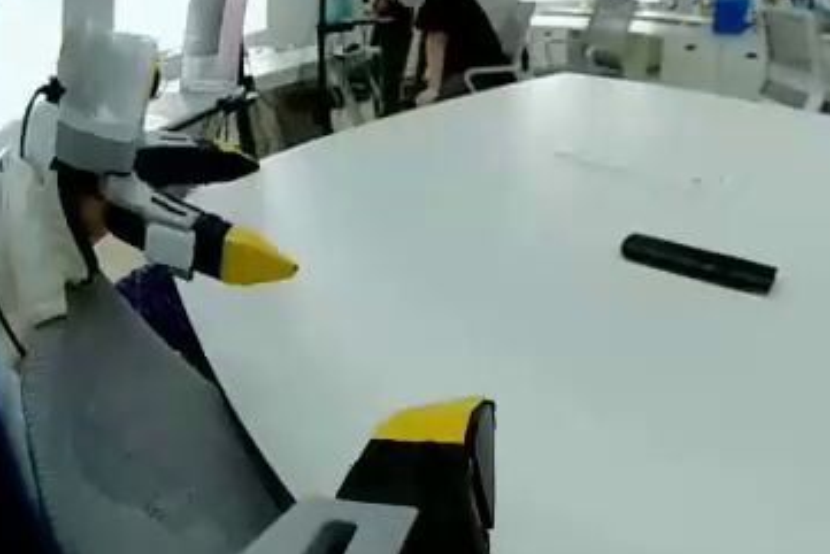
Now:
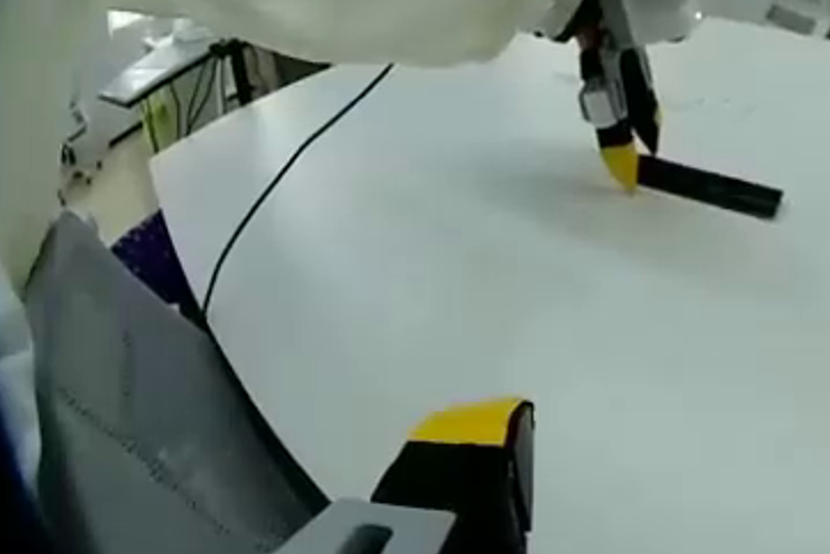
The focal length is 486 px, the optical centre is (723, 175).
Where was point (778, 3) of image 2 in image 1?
[771, 77]
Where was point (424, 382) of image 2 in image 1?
hidden
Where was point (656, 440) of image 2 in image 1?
[658, 503]
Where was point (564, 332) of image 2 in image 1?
[569, 402]
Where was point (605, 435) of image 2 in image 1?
[610, 498]
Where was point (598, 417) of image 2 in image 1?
[603, 481]
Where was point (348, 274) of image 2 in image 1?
[357, 340]
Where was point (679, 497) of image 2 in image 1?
out of view
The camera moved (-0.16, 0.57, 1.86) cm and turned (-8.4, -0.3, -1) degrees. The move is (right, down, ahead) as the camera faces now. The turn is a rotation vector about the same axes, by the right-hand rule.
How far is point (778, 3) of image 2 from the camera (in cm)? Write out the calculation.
Match in image 1: (771, 77)
Lens distortion: too large to triangulate
Depth ≈ 222.5 cm
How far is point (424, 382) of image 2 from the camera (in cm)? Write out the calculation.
Match in image 1: hidden, so can't triangulate
Depth ≈ 22.4 cm
